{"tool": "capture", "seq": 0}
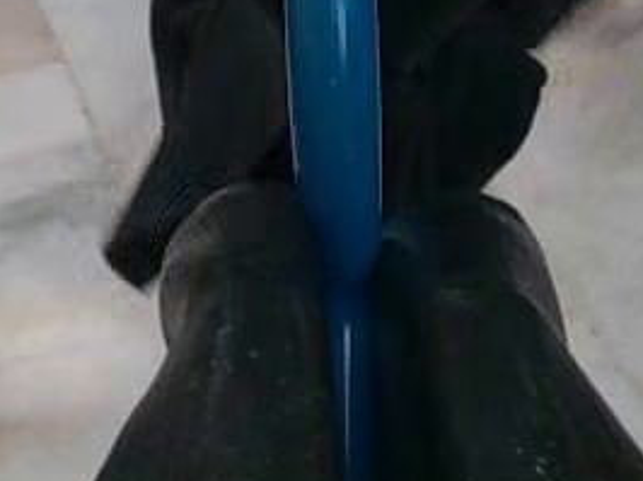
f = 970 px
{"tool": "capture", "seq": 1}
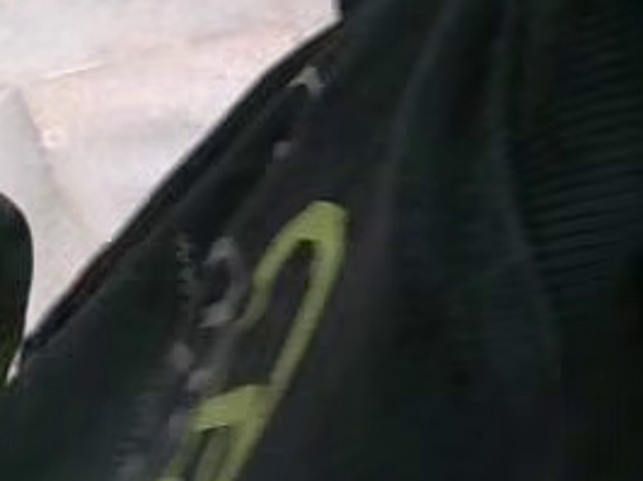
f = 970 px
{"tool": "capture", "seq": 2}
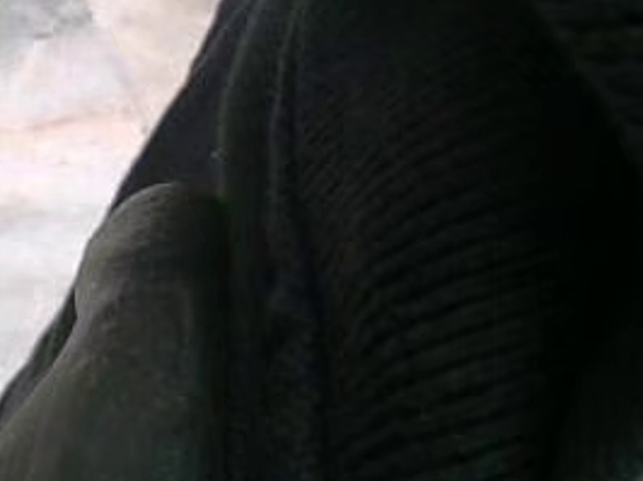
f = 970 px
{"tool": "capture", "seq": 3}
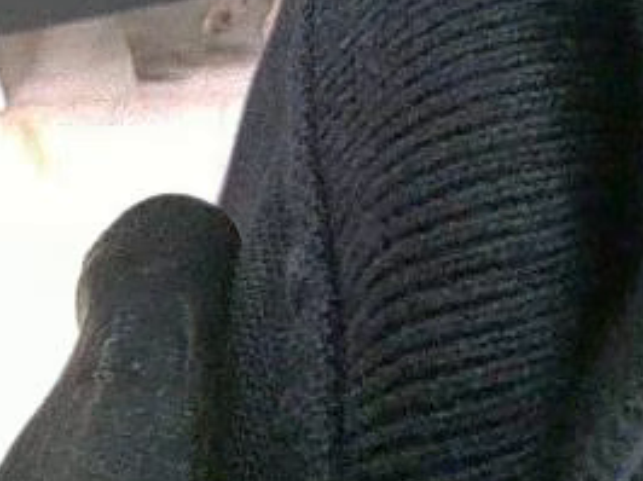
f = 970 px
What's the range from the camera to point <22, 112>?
909 mm
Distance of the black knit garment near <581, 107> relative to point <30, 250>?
831 mm
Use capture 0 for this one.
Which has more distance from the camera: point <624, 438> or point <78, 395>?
point <78, 395>
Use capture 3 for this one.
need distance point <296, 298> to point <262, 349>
4 mm
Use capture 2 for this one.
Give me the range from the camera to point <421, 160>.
60 mm
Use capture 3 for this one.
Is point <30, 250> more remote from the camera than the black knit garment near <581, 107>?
yep
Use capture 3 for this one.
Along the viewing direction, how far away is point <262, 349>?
67 mm
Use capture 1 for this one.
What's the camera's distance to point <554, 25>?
89 mm
